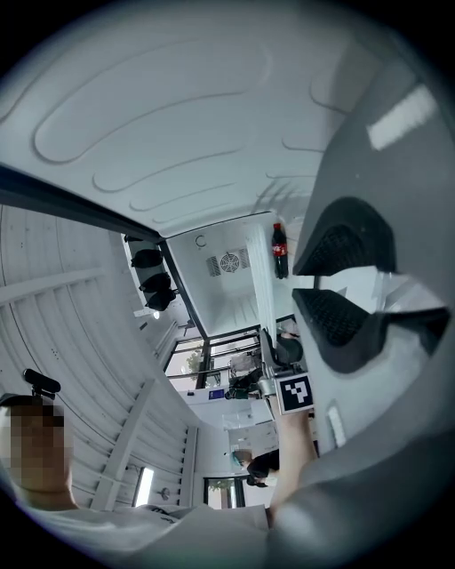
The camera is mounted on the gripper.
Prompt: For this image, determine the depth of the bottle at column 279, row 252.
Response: 51.5cm

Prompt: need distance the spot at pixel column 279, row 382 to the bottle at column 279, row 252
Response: 46.9cm

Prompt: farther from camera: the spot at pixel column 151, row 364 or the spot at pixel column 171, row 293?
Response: The spot at pixel column 151, row 364

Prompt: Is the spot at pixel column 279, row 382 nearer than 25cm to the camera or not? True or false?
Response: True

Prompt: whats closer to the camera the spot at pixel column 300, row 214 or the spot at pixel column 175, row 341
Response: The spot at pixel column 300, row 214

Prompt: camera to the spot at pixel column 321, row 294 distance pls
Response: 9.2cm

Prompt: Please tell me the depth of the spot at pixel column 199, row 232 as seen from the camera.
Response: 51.1cm

